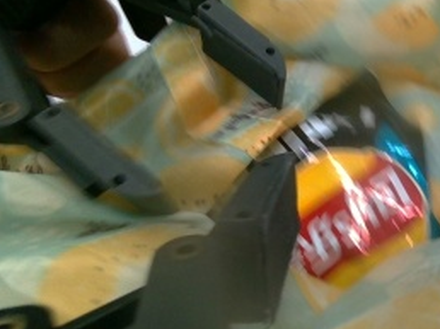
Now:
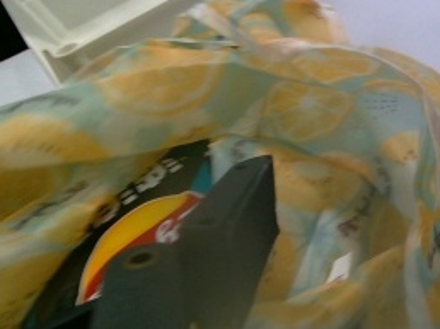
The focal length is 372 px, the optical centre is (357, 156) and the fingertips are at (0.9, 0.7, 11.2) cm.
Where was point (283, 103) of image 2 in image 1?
out of view
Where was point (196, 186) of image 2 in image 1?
[380, 143]
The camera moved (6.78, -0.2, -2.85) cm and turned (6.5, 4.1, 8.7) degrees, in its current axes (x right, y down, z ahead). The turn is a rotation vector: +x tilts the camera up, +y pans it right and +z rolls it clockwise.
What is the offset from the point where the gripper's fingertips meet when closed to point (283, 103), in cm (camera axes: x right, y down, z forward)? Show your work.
In image 1: out of view, so can't triangulate
Depth: about 16.1 cm
Right of the camera = (x - centre x) * depth / focal length = (283 - 357) * 16.1 / 372 = -3.2 cm
Down from the camera = (y - centre y) * depth / focal length = (103 - 156) * 16.1 / 372 = -2.3 cm
From the fingertips = (right, down, depth) - fingertips = (-3.2, -2.3, 16.1) - (0.9, 0.7, 11.2) = (-4.1, -3.0, 4.9) cm
If I closed now, would that point be between the fingertips? no
